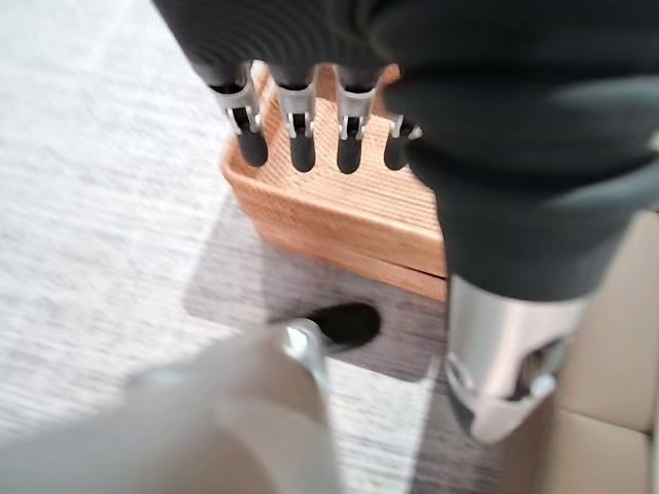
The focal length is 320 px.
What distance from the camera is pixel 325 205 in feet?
1.087

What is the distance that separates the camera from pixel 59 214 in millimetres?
600

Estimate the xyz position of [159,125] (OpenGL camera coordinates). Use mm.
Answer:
(-353, 279, -641)

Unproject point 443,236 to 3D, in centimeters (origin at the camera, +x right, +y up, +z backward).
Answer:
(2.6, 0.7, -8.0)

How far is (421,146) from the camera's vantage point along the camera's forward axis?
0.071 meters

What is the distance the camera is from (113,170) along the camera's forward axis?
61.9cm

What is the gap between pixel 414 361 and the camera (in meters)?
0.539

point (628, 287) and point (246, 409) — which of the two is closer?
point (246, 409)

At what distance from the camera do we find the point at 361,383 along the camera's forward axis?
0.537 meters

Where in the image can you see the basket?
(340, 207)

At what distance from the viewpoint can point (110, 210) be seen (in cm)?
59.9

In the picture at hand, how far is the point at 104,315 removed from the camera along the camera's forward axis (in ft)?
1.812

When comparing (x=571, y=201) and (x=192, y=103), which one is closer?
(x=571, y=201)

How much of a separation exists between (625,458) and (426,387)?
263mm

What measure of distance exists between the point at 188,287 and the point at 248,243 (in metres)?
0.128

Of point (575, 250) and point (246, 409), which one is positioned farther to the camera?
point (246, 409)

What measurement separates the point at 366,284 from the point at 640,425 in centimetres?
37.0
